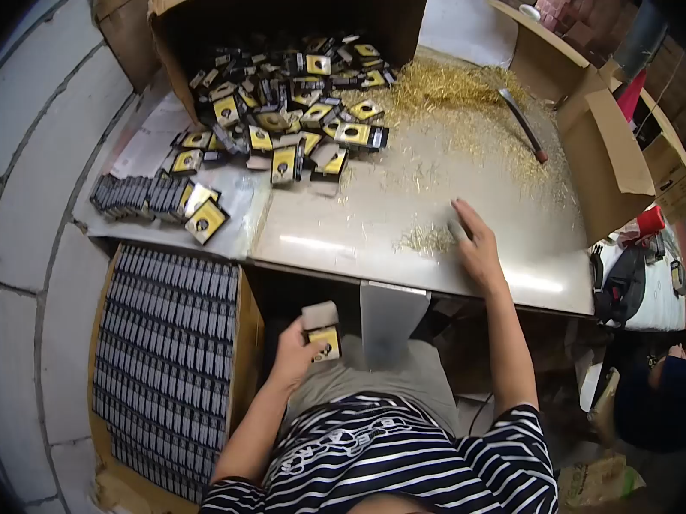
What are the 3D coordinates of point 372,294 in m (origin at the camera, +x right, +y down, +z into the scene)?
(0.049, 0.061, 0.432)

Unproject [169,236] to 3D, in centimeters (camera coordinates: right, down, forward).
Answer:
(-34.0, -4.3, 43.7)

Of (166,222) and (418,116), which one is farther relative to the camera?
(418,116)

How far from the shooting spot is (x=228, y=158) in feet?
1.576

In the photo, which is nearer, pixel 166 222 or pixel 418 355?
pixel 166 222

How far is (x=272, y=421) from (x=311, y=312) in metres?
0.189

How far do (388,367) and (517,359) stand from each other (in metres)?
0.296

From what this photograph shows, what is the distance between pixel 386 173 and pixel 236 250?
12.08 inches

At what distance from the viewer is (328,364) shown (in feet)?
1.796

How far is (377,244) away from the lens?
0.435 meters

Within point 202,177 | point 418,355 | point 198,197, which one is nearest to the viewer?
point 198,197

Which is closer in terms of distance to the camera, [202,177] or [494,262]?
[494,262]

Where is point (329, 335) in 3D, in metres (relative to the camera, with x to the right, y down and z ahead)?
(-0.023, 0.129, 0.417)

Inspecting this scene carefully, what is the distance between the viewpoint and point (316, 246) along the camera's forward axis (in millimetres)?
436

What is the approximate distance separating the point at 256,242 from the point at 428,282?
0.299 m

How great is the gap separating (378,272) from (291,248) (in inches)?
5.92

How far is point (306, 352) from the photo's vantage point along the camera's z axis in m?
0.387

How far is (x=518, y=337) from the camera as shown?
31.8 centimetres

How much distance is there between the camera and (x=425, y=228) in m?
0.442

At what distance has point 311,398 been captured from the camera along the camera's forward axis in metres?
0.478

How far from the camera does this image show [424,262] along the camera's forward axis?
42.3cm

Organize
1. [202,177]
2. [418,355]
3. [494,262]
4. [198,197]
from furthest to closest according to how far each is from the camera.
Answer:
[418,355], [202,177], [198,197], [494,262]

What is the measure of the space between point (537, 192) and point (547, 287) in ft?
0.720
